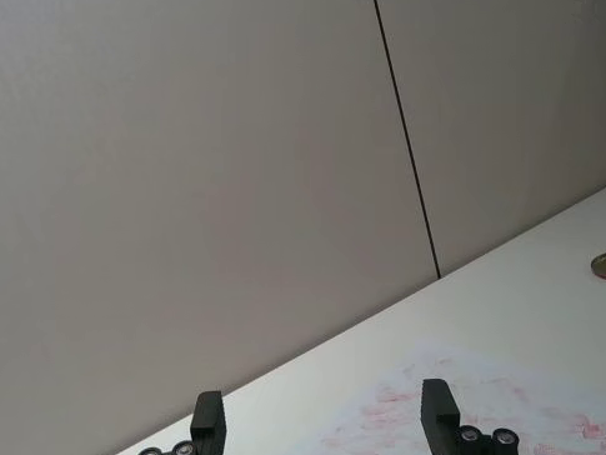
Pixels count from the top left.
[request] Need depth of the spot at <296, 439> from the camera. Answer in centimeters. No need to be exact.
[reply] 41 centimeters
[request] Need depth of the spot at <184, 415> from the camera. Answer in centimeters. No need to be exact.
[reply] 48 centimeters
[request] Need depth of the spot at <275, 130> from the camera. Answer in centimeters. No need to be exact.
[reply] 50 centimeters
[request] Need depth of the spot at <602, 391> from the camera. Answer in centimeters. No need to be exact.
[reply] 37 centimeters
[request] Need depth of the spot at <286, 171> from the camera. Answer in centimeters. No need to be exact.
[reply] 51 centimeters
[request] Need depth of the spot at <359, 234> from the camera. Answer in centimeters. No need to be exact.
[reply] 56 centimeters
